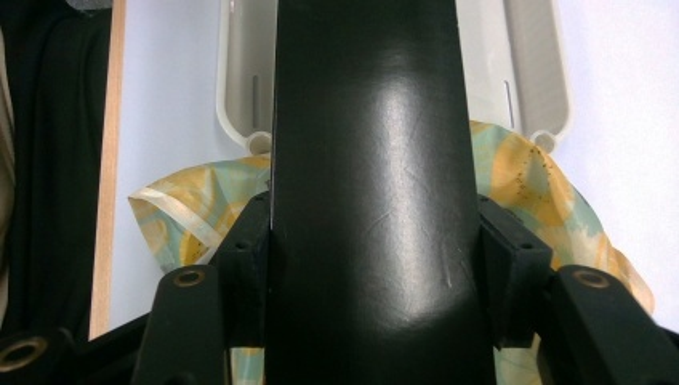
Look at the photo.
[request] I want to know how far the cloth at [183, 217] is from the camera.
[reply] Around 142 millimetres.
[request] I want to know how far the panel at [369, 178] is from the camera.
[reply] Around 85 millimetres.
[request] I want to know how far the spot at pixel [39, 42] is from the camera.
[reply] Around 282 millimetres.
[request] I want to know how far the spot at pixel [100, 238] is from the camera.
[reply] Around 199 millimetres.
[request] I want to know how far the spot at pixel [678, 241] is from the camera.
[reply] Around 244 millimetres.
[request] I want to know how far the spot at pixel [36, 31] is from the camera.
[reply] Around 283 millimetres.
